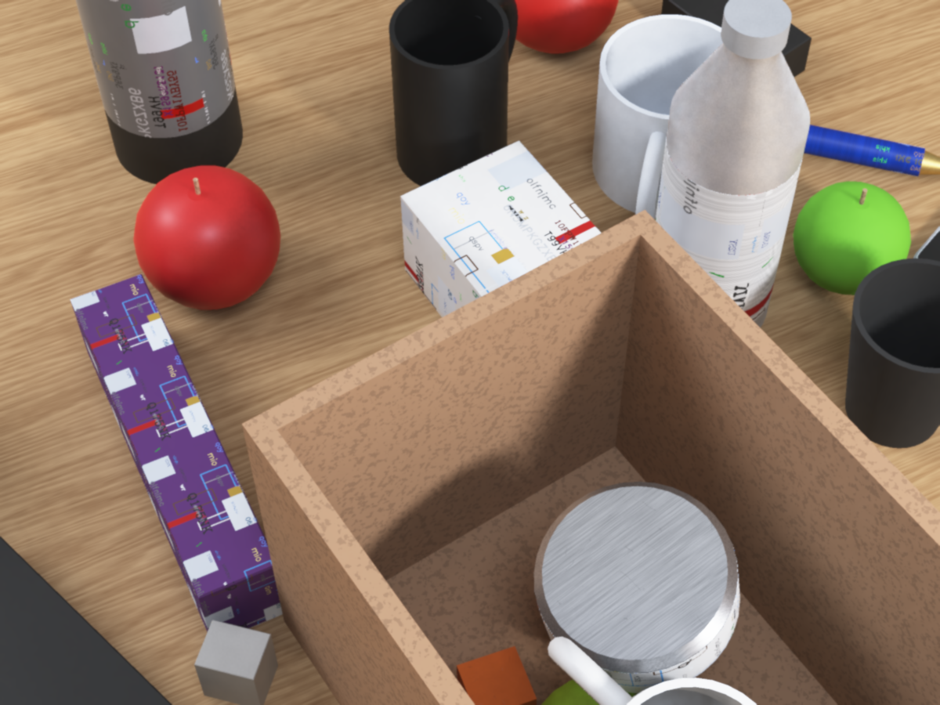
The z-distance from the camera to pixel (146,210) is 86cm.
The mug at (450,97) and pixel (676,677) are 36cm apart.
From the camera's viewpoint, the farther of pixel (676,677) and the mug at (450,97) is the mug at (450,97).
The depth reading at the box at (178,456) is 78cm.
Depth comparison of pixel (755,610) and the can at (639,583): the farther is pixel (755,610).
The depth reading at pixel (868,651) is 70cm.
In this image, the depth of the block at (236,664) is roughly 73cm.
